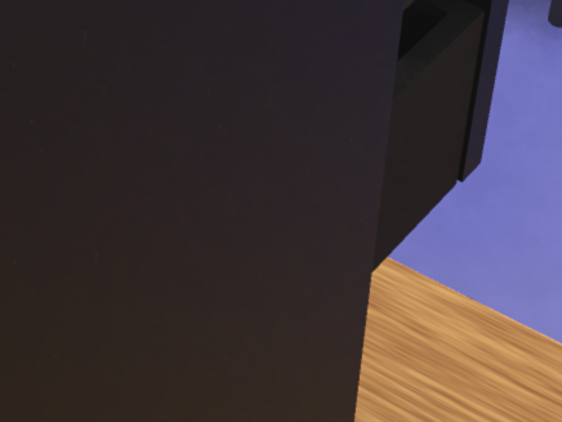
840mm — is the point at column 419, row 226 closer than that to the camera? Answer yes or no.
no
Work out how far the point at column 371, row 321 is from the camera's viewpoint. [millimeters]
approximately 867mm
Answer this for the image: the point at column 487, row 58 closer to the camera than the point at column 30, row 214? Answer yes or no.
no
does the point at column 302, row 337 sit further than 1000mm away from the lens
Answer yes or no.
no
